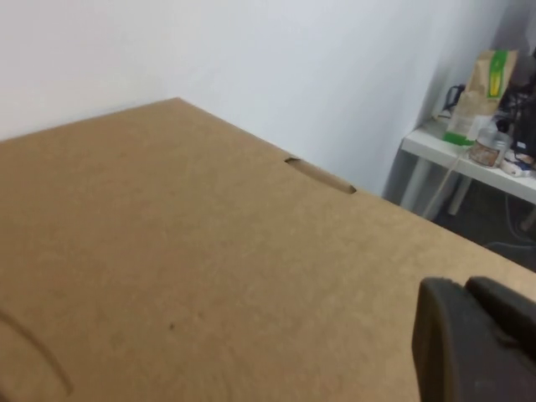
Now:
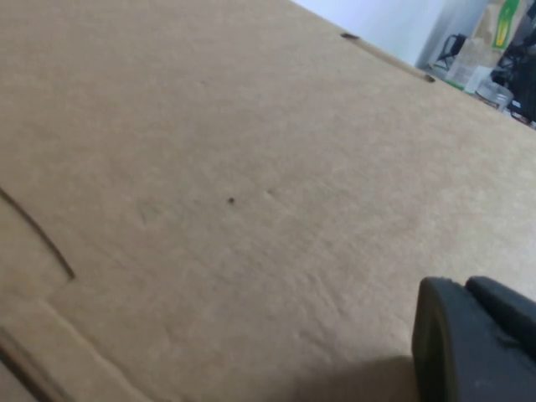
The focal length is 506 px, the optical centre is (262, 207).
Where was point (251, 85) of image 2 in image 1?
[203, 226]
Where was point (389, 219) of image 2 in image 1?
[281, 325]
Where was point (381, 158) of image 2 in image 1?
[289, 274]
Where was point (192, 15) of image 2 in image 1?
[168, 169]
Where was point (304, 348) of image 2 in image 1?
out of view
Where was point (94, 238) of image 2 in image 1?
[82, 366]
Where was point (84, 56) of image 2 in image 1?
[86, 226]
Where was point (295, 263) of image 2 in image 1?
[206, 367]
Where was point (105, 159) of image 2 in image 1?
[93, 308]
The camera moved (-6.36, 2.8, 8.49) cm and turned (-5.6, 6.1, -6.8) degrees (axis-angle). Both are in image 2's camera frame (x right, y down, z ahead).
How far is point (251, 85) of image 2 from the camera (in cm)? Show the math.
Same point in image 1: (203, 226)
Lens distortion: small
Without the rotation = (203, 226) rotated by (5.6, -6.1, 6.8) degrees = (149, 166)
Shift in x = 149 - 251 = -102 px
Pixels from centre = 149 - 262 = -113 px
Depth = (focal length * move right - pixels from centre * move ahead) / shift = (506 * (-6.36) - (-113) * 8.49) / (-102) = (-3218.16 - (-959.37)) / (-102) = -2258.79 / (-102) = 22.1 cm
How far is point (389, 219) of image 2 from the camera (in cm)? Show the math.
Same point in image 1: (281, 325)
Lens distortion: small
Without the rotation = (281, 325) rotated by (5.6, -6.1, 6.8) degrees = (216, 272)
Shift in x = 216 - 389 = -173 px
Pixels from centre = 216 - 262 = -46 px
Depth = (focal length * move right - pixels from centre * move ahead) / shift = (506 * (-6.36) - (-46) * 8.49) / (-173) = (-3218.16 - (-390.54)) / (-173) = -2827.62 / (-173) = 16.3 cm
